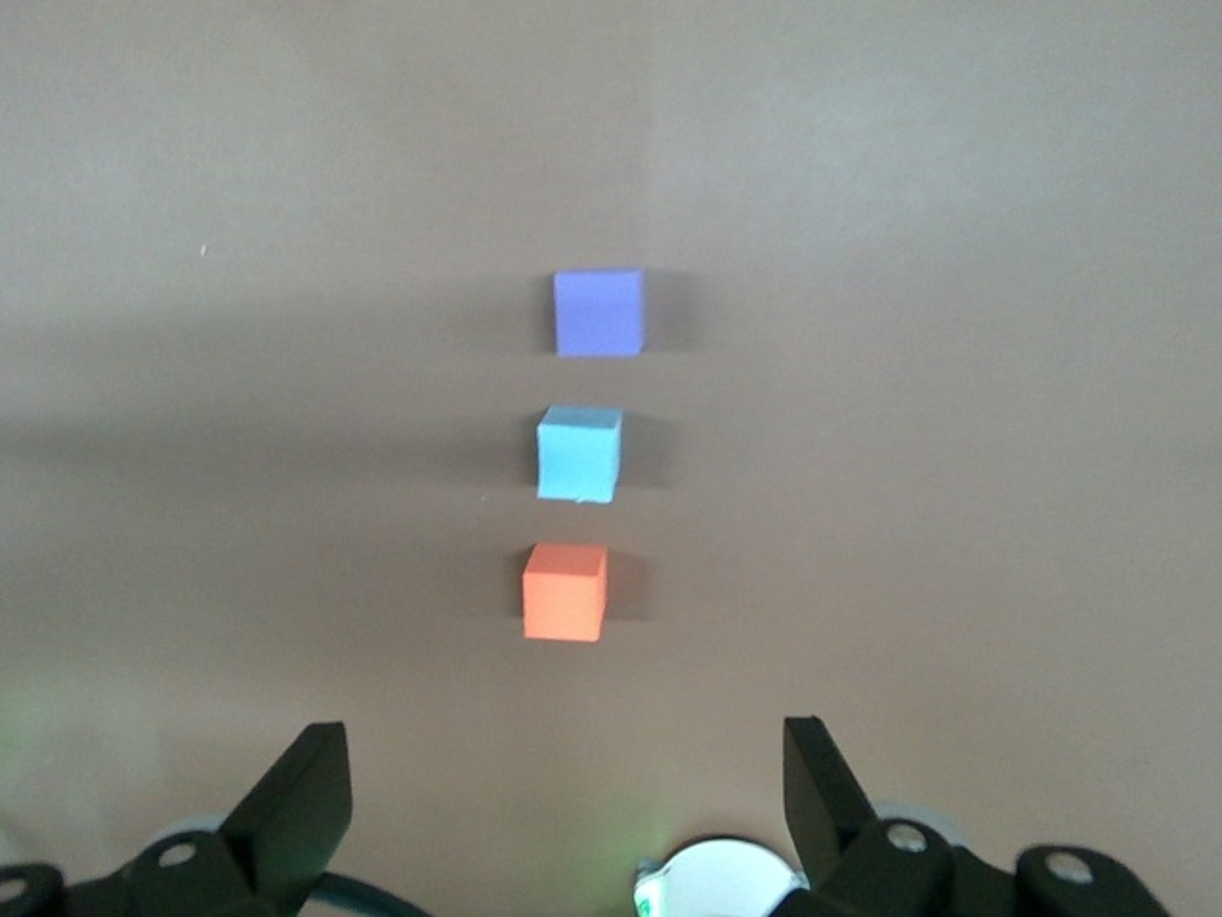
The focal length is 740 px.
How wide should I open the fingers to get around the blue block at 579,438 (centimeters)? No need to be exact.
6
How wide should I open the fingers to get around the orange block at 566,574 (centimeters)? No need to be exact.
7
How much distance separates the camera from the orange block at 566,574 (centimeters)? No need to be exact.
61
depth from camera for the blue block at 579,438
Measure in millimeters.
562
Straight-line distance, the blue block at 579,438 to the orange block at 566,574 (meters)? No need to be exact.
0.12
